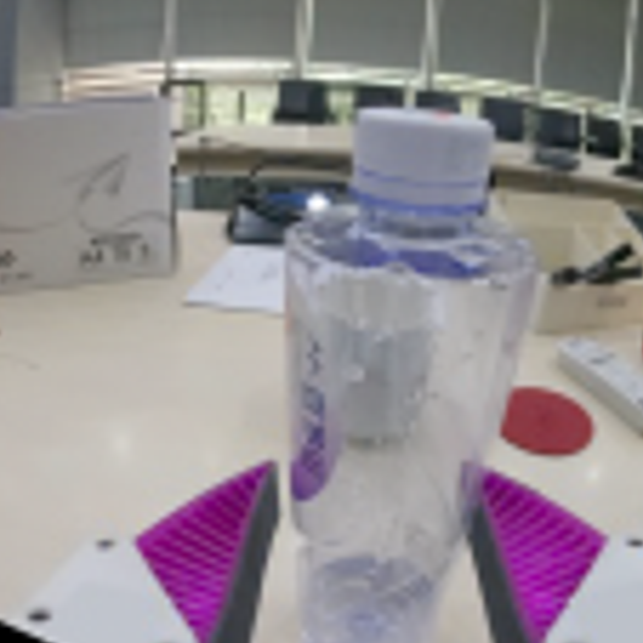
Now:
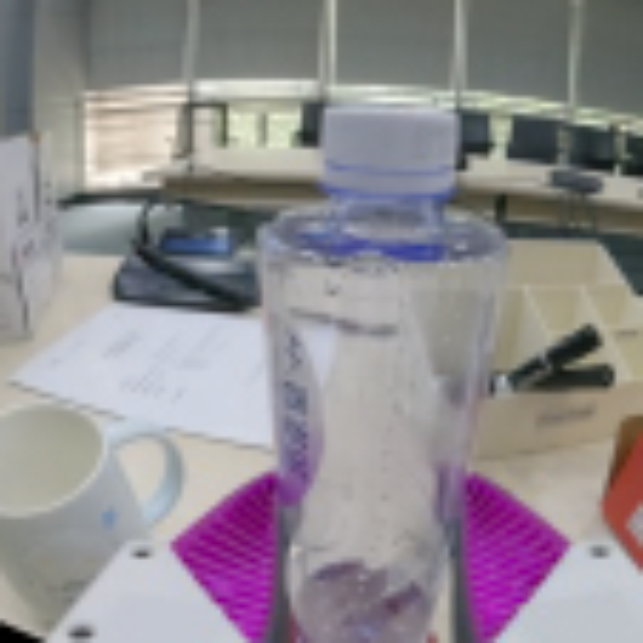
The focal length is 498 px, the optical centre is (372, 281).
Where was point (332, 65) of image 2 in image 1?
[309, 46]
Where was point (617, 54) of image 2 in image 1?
[583, 40]
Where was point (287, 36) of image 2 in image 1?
[264, 18]
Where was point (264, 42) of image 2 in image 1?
[242, 23]
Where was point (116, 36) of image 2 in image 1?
[96, 16]
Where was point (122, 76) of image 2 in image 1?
[100, 55]
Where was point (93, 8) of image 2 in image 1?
out of view
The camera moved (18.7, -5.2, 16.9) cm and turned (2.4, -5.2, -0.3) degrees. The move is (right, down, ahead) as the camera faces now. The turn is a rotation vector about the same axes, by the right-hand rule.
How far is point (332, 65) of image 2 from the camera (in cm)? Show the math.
Same point in image 1: (309, 46)
Lens distortion: too large to triangulate
Depth ≈ 466.0 cm
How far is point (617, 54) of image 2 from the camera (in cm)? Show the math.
Same point in image 1: (583, 40)
Lens distortion: too large to triangulate
Depth ≈ 483.1 cm
